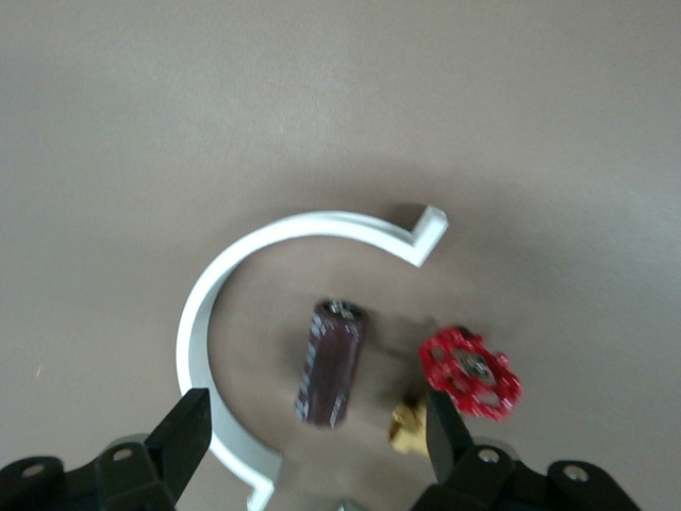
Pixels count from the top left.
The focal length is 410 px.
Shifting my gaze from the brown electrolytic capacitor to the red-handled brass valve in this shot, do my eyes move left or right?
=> Right
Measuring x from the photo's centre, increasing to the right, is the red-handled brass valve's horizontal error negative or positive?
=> Positive
